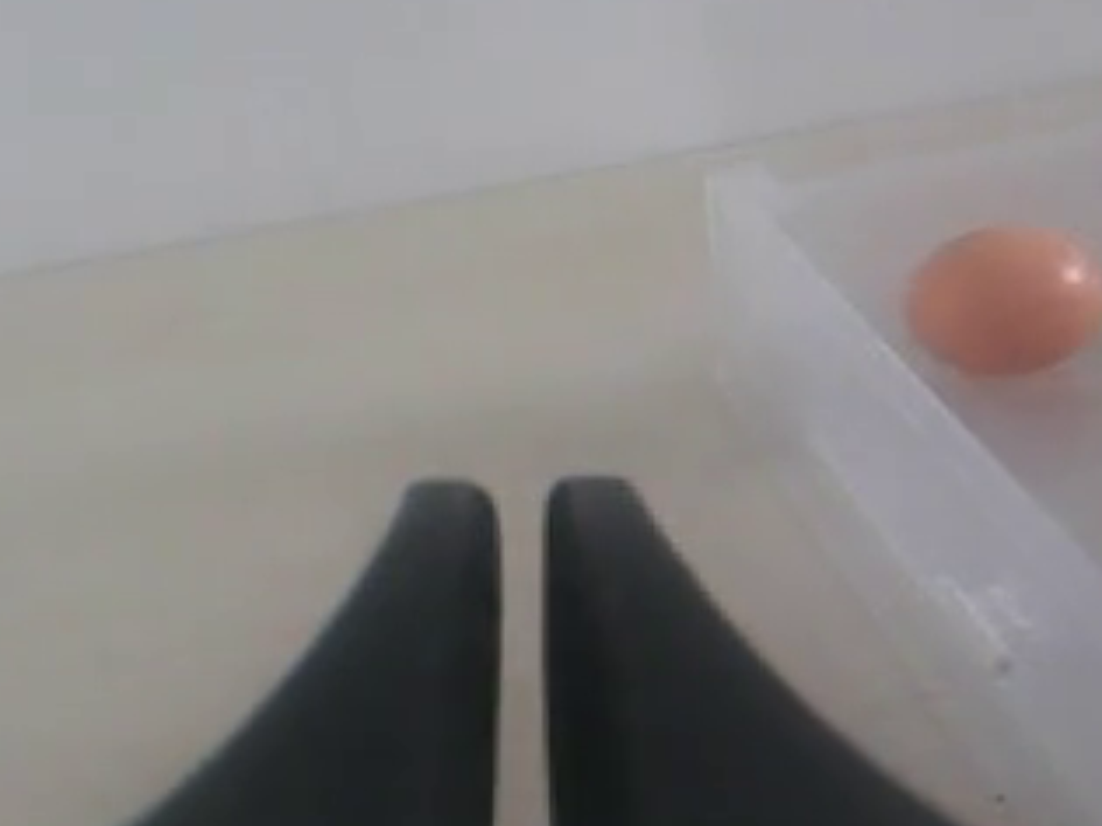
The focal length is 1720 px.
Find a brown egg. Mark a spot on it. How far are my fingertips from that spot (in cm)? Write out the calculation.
Where the fingertips would meet: at (547, 664), depth ≈ 12.0 cm
Brown egg: at (1009, 299), depth ≈ 48.3 cm
Ahead = object depth - fingertip depth = 48.3 - 12.0 = 36.3 cm
Right of the fingertips ≈ 13.4 cm
Down from the fingertips ≈ -0.6 cm
Straight-line distance = sqrt(ahead^2 + right^2 + down^2) = sqrt(36.3^2 + 13.4^2 + (-0.6)^2) = 38.7 cm
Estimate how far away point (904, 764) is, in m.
0.38
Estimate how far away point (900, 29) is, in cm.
66.3
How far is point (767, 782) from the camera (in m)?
0.08
